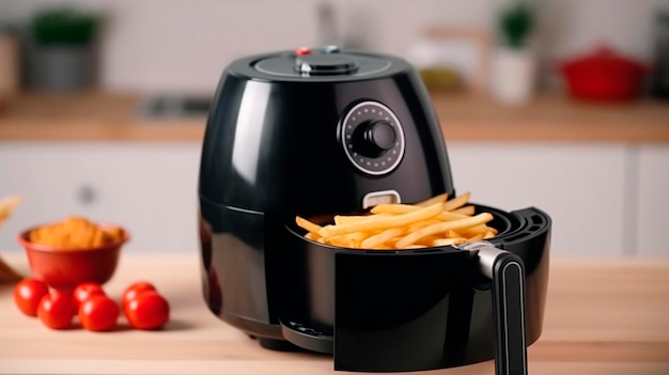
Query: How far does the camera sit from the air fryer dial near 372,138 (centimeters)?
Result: 163.3 cm.
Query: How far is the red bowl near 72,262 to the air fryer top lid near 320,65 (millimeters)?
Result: 333 mm.
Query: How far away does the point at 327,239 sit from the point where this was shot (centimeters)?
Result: 156.7 cm.
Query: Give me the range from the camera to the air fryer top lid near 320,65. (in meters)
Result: 1.673 m.
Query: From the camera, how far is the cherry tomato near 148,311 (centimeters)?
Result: 168.1 cm.
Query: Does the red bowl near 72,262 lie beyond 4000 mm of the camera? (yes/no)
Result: No.
